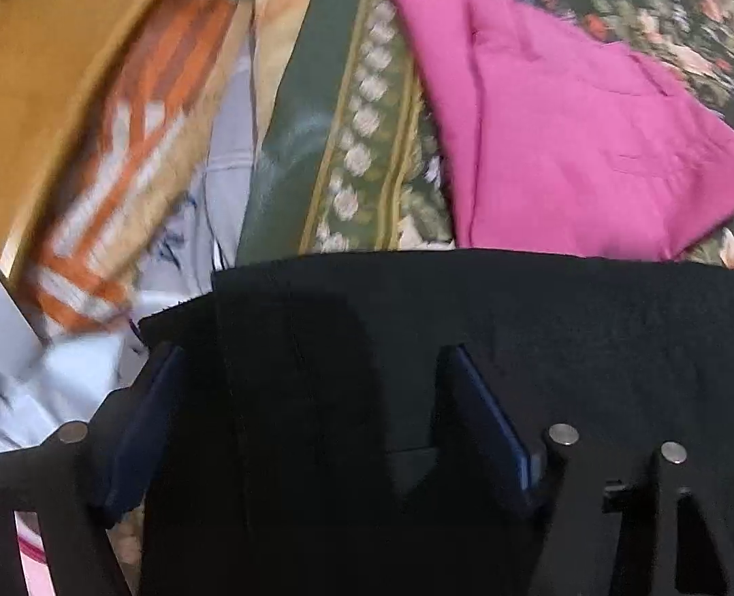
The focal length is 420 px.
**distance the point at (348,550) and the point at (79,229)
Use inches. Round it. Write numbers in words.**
eight inches

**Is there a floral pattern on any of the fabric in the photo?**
Yes, there is.

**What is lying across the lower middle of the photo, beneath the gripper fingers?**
It is a piece of black cloth, possibly a garment.

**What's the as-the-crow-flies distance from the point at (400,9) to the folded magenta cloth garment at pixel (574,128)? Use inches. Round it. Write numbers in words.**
four inches

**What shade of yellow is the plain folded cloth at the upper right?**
The plain folded cloth at the upper right is not yellow; it is bright pink.

